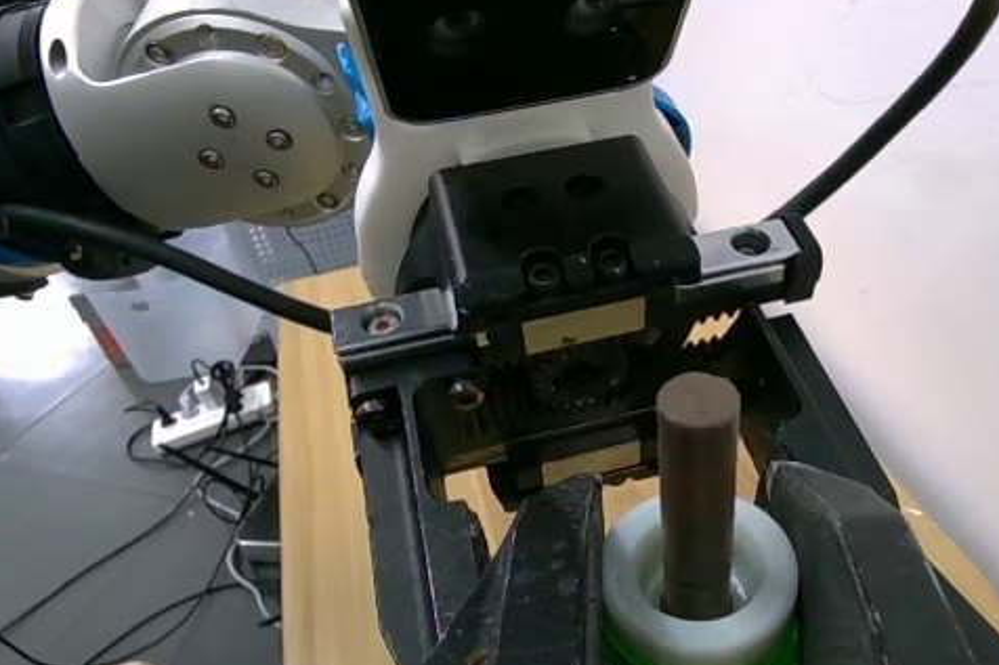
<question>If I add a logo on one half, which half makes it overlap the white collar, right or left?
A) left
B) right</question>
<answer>B</answer>
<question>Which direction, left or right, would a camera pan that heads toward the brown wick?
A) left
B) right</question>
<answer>B</answer>
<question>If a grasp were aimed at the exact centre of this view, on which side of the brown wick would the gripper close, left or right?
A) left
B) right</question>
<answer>A</answer>
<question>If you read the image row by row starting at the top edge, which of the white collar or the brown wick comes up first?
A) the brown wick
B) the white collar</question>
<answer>A</answer>
